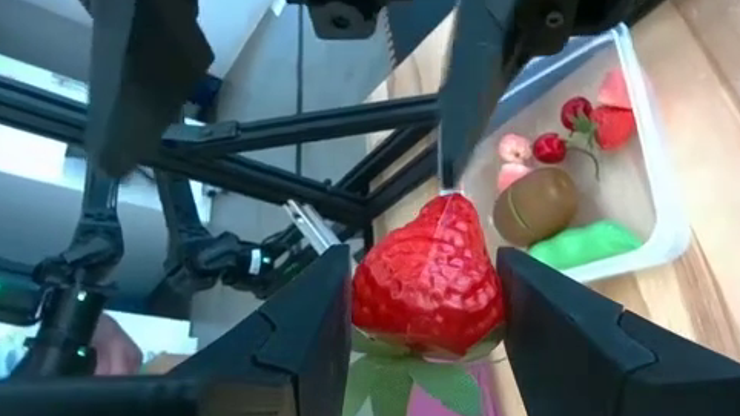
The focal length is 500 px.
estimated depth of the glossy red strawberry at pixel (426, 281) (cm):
9.2
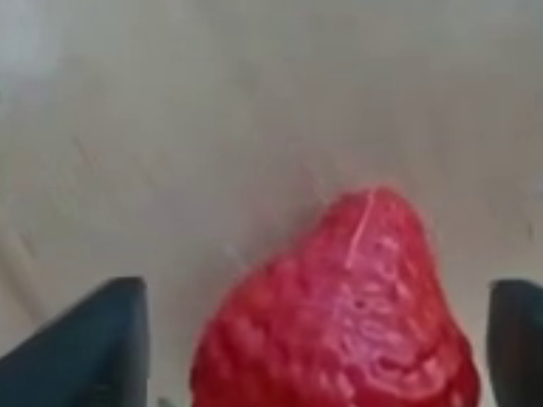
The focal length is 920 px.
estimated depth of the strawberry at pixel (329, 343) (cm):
9.2
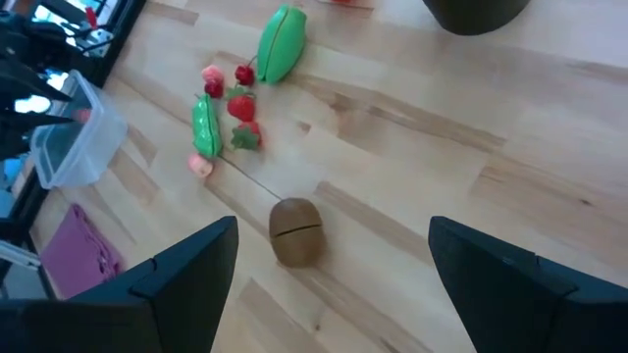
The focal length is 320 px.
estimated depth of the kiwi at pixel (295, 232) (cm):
27.9
